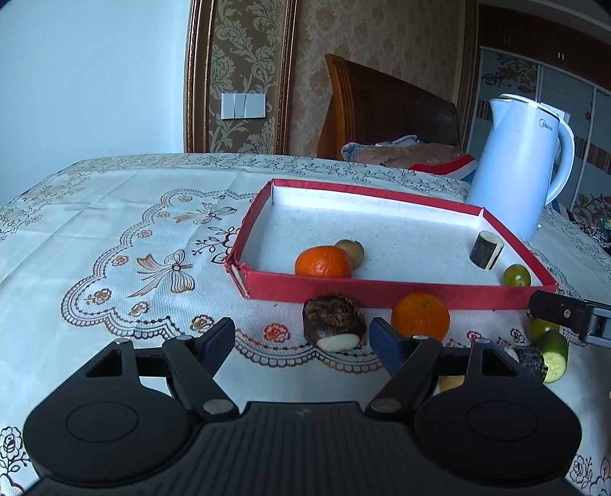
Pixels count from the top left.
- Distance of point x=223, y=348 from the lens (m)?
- 0.119 m
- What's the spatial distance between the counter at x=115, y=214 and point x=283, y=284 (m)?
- 0.271 m
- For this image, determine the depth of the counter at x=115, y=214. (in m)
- 0.315 m
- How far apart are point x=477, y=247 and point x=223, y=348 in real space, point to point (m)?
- 0.287 m
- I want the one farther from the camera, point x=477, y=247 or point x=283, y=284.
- point x=477, y=247
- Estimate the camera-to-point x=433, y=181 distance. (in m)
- 0.581 m
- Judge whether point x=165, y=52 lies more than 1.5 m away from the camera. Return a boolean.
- false
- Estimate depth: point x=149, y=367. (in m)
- 0.084 m
